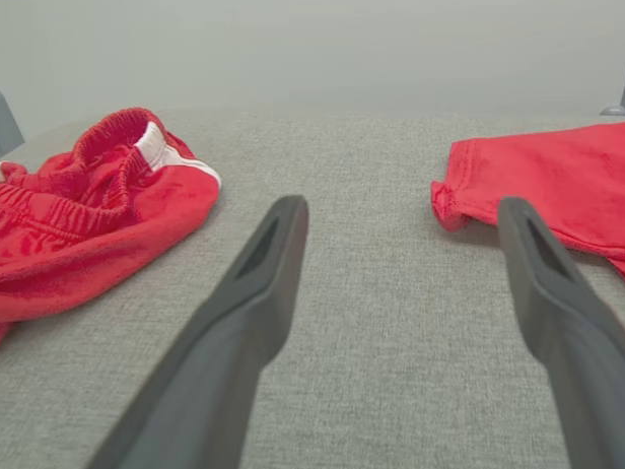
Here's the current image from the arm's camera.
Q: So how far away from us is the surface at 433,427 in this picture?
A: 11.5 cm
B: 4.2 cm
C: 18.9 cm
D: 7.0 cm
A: C
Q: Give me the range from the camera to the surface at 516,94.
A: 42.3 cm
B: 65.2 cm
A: B
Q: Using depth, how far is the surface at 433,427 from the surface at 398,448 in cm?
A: 1.5 cm
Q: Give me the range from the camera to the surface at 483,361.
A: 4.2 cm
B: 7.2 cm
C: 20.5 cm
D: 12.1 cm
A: C
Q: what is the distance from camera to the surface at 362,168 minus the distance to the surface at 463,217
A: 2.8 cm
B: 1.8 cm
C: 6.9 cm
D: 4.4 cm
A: C
